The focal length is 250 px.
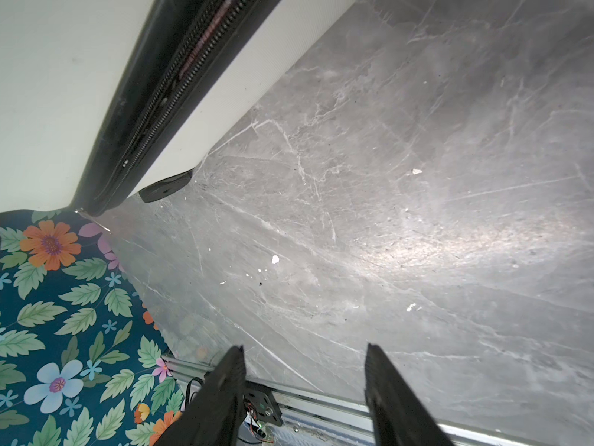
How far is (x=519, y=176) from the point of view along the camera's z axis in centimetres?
14.6

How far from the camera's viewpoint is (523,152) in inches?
5.54

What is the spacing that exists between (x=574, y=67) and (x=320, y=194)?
16.4 cm

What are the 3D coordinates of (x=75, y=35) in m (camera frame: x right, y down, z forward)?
(-0.061, -0.049, 0.069)

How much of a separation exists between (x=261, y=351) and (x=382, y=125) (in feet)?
1.14

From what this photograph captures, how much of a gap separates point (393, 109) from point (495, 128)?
0.06m

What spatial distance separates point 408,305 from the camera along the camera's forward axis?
0.22 m

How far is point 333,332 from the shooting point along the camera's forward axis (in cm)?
28.6

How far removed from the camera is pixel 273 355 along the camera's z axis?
376 millimetres

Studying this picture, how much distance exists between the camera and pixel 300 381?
1.195 feet

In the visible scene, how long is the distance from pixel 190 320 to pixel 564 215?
0.54 metres

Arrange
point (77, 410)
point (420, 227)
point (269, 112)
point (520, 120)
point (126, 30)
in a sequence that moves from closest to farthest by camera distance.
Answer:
1. point (126, 30)
2. point (520, 120)
3. point (420, 227)
4. point (269, 112)
5. point (77, 410)

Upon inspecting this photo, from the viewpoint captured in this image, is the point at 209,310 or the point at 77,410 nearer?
the point at 209,310

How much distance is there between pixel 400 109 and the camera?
165 mm

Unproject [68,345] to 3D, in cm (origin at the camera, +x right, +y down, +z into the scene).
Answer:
(-50.0, 24.9, 56.3)

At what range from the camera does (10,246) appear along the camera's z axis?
0.53 m

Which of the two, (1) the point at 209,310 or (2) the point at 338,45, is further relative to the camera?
(1) the point at 209,310

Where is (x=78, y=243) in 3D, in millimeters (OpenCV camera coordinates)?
(-519, 44, 606)

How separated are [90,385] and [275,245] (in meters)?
0.61

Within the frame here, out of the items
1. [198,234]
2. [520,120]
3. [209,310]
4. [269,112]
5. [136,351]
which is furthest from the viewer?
[136,351]

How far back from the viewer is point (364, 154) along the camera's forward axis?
0.19m

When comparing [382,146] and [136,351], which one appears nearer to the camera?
[382,146]

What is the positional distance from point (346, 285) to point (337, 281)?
0.01 m
